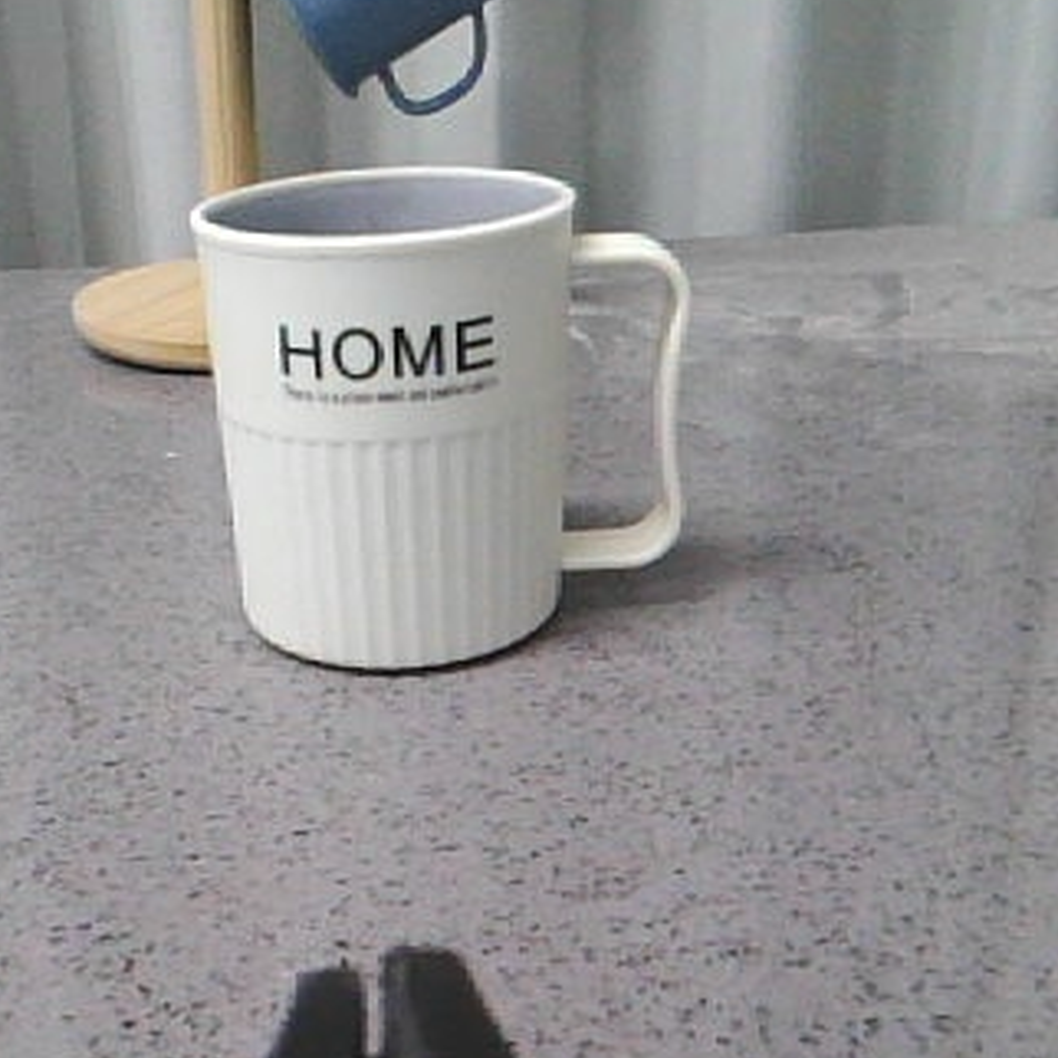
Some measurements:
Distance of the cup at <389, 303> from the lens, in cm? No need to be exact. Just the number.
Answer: 32
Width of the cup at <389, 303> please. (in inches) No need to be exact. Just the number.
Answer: 4
